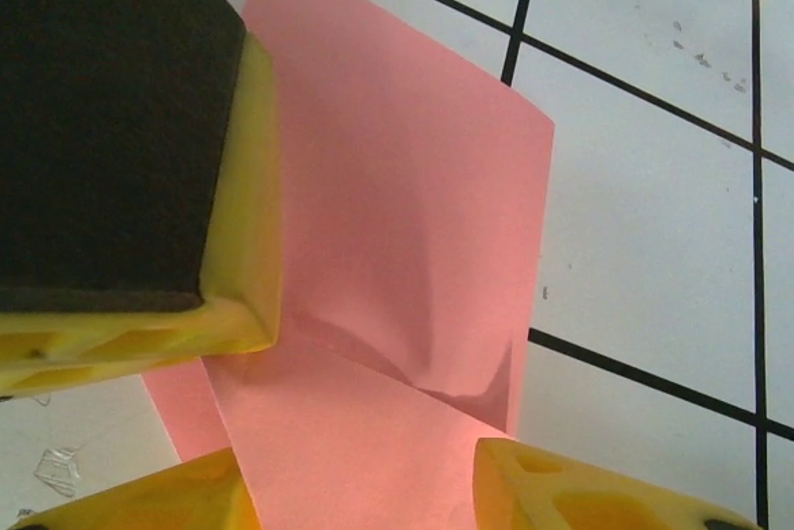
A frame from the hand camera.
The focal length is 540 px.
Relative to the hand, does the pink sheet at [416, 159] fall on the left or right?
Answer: right
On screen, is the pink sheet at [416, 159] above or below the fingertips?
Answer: above
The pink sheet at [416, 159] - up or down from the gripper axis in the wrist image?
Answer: up
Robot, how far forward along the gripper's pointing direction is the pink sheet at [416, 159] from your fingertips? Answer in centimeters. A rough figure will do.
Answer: 8 centimeters
